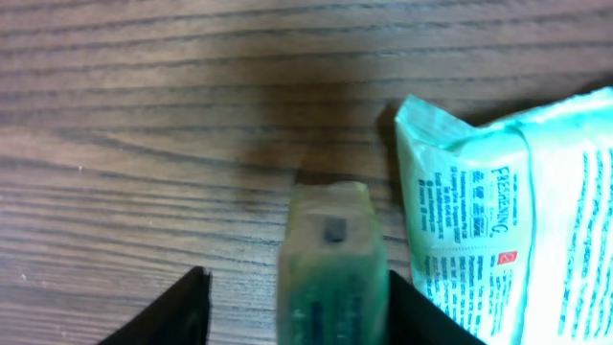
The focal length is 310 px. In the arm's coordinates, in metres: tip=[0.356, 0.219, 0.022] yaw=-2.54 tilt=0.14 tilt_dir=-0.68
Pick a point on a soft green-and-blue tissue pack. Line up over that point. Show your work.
Soft green-and-blue tissue pack: pixel (332, 281)
Where the gripper would land: (303, 285)
Error right in the image ≈ 0.008 m
Error up in the image ≈ 0.017 m
Image right, in the arm's axes = (cos(yaw), sin(yaw)) = (cos(-2.54), sin(-2.54)) = (-0.824, -0.566)
Image up, in the arm's axes = (-sin(yaw), cos(yaw)) = (0.566, -0.824)
Move = error right × image right + error up × image up = 0.008 × (-0.824, -0.566) + 0.017 × (0.566, -0.824) = (0.003, -0.019) m
New position = tip + move = (0.356, 0.219) + (0.003, -0.019) = (0.359, 0.200) m
Distance to move = √(0.003² + (-0.019)²) = 0.019 m
Lined up before moving (within 0.02 m)? 0.019 < 0.02, so yes
